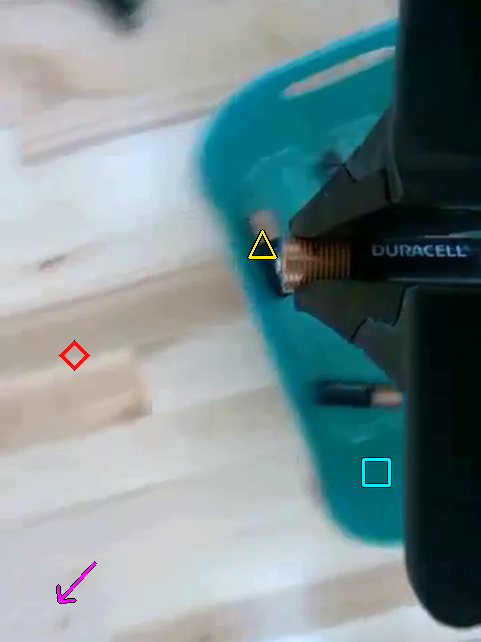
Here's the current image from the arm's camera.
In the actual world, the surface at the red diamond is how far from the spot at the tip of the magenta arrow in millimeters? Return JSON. {"result_mm": 167}
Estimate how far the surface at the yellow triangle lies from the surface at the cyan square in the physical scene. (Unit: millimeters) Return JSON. {"result_mm": 136}
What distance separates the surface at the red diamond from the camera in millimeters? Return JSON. {"result_mm": 252}
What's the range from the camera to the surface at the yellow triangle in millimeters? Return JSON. {"result_mm": 237}
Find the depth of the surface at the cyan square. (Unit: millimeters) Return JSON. {"result_mm": 225}
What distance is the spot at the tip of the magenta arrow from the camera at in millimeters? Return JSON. {"result_mm": 280}
